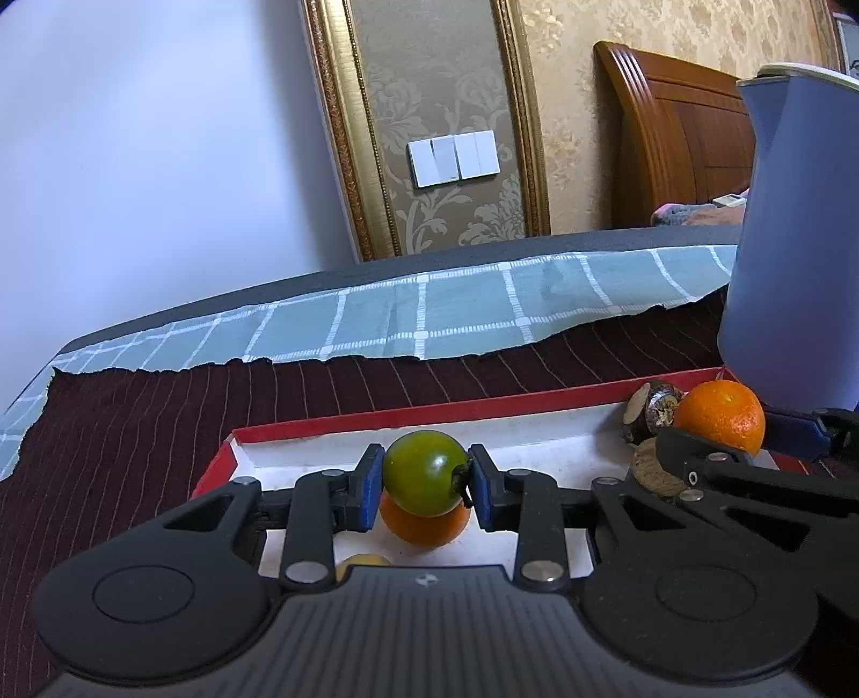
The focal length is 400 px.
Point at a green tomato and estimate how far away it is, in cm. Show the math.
Position in the image: (419, 464)
Endpoints: (416, 515), (430, 430)
Apparent size = √((430 − 416)² + (515 − 430)²) = 86 px
True size ≈ 3.2 cm
Distance = focal length × true size / apparent size = 400 × 3.2 / 86 = 14.9 cm
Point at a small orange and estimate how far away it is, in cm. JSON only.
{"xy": [720, 411], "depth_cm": 12.6}
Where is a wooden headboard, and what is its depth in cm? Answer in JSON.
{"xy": [687, 139], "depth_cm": 75.0}
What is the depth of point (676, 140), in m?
0.738
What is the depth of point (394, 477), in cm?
13.9
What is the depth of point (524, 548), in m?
0.068
